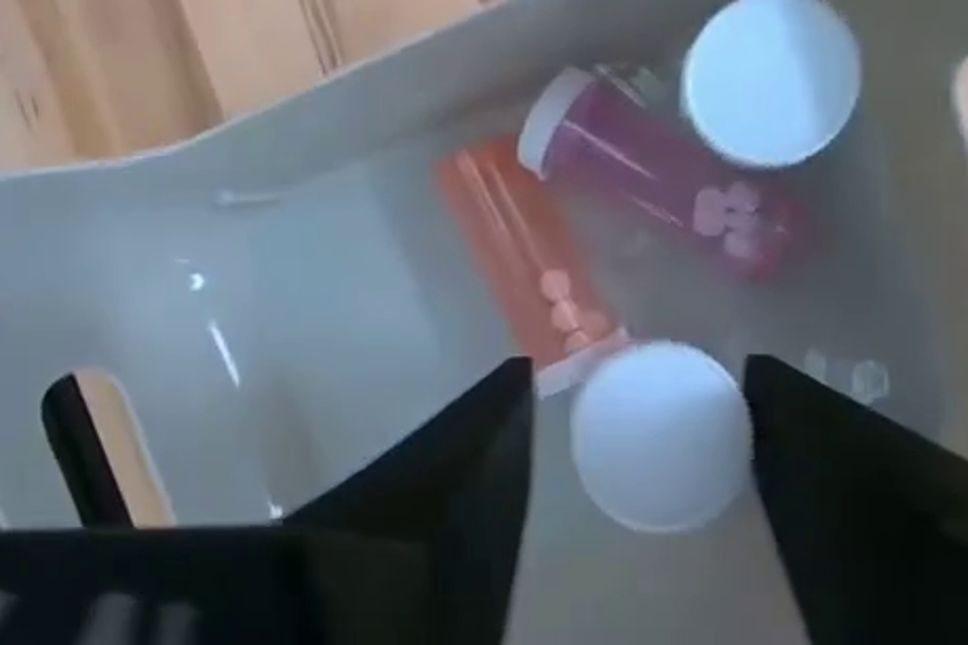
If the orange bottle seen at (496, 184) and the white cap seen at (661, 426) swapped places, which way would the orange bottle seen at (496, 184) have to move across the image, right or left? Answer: Right.
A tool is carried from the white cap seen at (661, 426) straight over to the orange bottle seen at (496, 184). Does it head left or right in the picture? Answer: Left.
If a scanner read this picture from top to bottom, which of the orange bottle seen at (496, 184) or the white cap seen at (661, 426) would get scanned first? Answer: The orange bottle.
